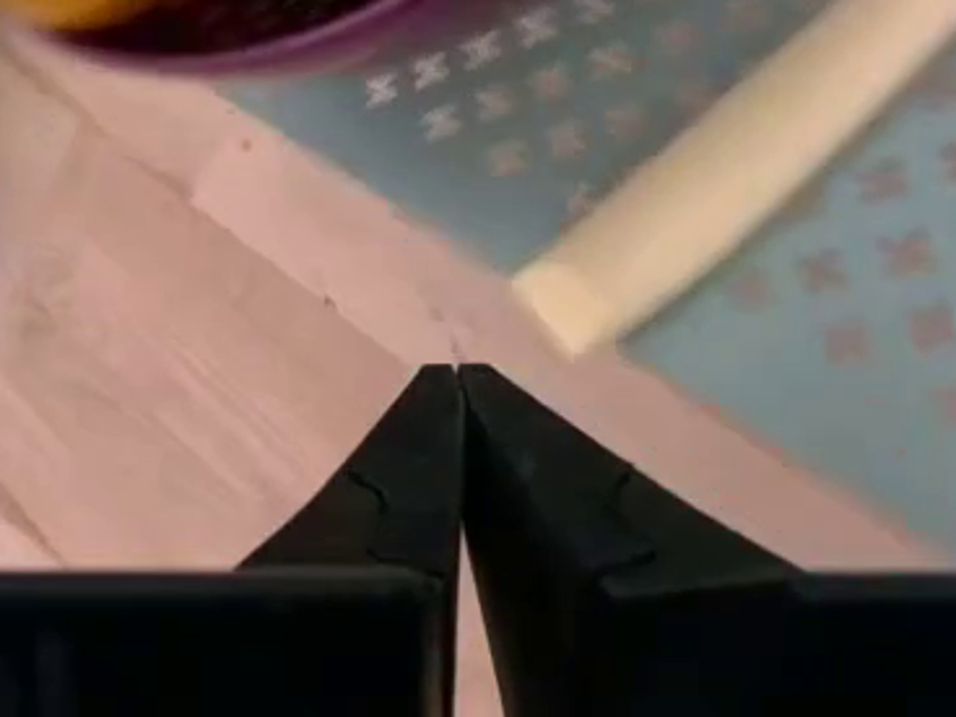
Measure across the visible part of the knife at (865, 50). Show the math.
Real size ≈ 1.8 cm
Edges: (826, 5), (899, 90)
Size in the image = √((899 - 826)² + (90 - 5)²) = 112 px
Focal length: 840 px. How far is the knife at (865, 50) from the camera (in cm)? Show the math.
Distance from the camera = focal length · real size / size in the image = 840 · 1.8 / 112 = 13.5 cm
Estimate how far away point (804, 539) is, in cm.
26.3
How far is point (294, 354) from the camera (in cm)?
36.3
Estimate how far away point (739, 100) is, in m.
0.138
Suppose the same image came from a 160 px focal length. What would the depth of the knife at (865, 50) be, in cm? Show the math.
Distance from the camera = focal length · real size / size in the image = 160 · 1.8 / 112 = 2.6 cm
